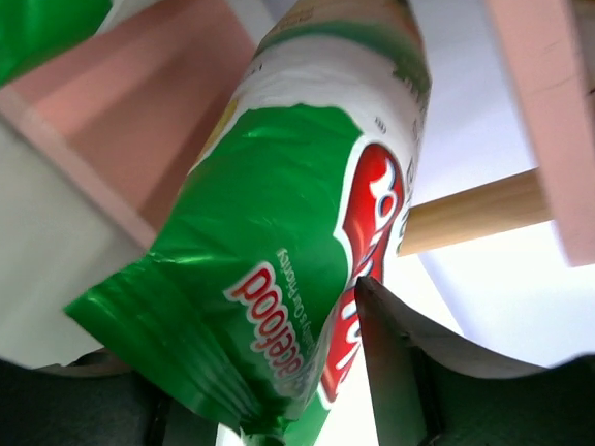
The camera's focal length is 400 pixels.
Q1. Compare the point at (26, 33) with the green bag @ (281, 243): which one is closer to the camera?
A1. The green bag @ (281, 243) is in front.

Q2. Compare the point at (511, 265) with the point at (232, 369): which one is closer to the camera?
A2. The point at (232, 369) is in front.

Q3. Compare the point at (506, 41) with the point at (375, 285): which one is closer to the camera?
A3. The point at (506, 41) is in front.

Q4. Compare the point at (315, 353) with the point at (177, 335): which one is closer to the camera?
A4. The point at (177, 335) is in front.

